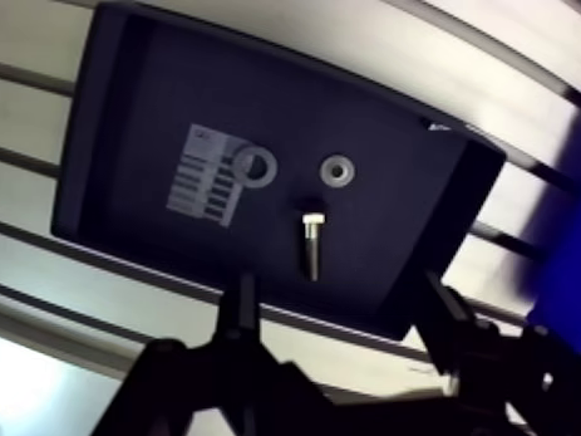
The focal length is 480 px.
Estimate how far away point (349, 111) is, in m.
0.23
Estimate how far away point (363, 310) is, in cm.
28.6
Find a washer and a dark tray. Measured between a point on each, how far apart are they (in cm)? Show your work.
Washer: at (338, 166), depth ≈ 24.8 cm
Dark tray: at (186, 84), depth ≈ 23.0 cm
Difference across the image ≈ 8.7 cm
Depth difference = 24.8 - 23.0 = 1.8 cm
Total distance = √(difference across the image² + depth difference²) = √(8.7² + 1.8²) = 8.9 cm
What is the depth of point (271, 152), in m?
0.24
